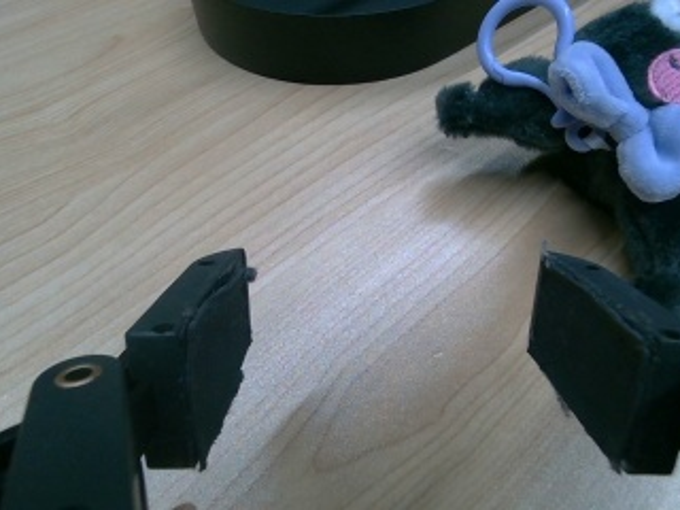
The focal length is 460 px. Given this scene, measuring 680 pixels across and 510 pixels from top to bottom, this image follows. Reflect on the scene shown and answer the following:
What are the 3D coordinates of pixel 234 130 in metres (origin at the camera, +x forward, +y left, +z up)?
(0.187, 0.043, 0.050)

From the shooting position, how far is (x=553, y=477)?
109 millimetres

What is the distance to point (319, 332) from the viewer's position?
0.440ft

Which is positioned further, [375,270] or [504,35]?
[504,35]

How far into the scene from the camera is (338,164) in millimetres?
174

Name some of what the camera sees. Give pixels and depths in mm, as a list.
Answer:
- plush (640, 137): 121 mm

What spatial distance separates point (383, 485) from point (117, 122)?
17.3cm

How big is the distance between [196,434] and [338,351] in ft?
0.20

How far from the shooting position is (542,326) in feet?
0.30

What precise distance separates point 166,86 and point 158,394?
0.18 metres

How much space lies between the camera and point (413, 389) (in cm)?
12.3

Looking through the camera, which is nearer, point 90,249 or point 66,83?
point 90,249

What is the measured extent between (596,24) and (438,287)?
9.3 cm

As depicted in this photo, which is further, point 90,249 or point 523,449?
point 90,249

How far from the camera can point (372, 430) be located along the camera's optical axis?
11.7 centimetres

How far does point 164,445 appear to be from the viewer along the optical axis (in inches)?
2.82

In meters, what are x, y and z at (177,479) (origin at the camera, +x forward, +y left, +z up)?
(0.113, 0.040, -0.055)

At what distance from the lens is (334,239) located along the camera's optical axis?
6.05 inches
